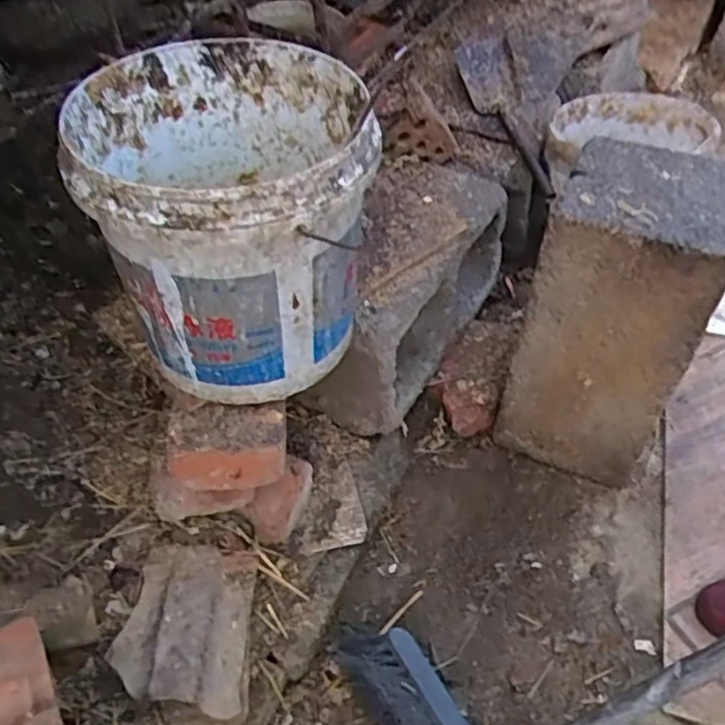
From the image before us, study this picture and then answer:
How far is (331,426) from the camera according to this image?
34.95 inches

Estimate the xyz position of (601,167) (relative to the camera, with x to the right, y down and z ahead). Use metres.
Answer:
(0.256, -0.209, 0.731)

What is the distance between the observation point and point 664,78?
1.593m

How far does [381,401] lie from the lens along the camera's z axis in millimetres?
840

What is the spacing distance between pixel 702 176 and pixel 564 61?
51.2 cm

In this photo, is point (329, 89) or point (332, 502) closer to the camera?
point (329, 89)

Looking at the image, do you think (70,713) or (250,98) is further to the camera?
(250,98)

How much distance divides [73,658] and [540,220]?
3.094 feet

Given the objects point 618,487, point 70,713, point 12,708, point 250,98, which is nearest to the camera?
point 12,708

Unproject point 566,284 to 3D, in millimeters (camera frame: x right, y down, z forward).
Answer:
(216, -83, 722)

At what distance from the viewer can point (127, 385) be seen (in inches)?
35.29

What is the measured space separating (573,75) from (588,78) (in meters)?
0.037

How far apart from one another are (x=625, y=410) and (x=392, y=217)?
376mm

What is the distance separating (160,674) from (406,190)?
25.95 inches

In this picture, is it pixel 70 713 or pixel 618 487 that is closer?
pixel 70 713

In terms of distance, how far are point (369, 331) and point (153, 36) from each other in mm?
369

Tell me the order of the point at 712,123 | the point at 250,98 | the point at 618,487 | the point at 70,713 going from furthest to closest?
the point at 712,123, the point at 618,487, the point at 250,98, the point at 70,713

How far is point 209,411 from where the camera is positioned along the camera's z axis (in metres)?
0.692

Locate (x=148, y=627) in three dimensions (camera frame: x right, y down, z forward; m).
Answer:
(-0.200, 0.248, 0.639)

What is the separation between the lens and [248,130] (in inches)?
27.86

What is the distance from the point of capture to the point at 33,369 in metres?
0.876

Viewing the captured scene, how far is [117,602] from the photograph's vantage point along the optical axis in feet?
2.207

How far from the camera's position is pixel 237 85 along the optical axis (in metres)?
0.670
